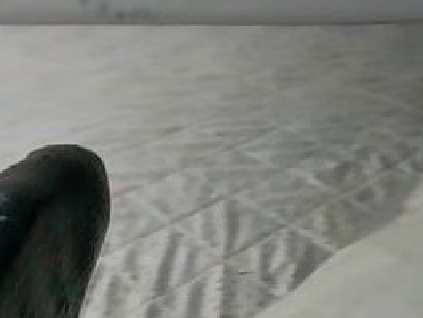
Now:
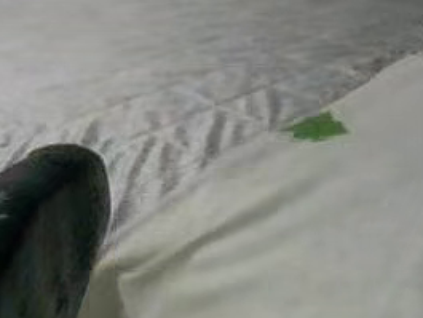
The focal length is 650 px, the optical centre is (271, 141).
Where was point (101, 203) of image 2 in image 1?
on the gripper
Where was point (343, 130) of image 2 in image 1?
out of view
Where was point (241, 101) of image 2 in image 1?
[198, 218]
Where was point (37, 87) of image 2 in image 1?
out of view
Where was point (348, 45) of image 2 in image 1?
[314, 144]
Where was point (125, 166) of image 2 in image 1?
hidden
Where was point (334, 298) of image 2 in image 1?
out of view
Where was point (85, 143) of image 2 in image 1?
hidden
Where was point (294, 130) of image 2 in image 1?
out of view
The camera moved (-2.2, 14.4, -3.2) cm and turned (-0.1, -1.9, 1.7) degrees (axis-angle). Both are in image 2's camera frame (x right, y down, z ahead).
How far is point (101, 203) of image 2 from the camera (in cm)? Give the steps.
In image 1: it moves with the camera, so can't triangulate
Depth by eye ≈ 10.3 cm
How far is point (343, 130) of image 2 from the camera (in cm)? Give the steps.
In image 1: out of view, so can't triangulate
Depth by eye ≈ 42.7 cm
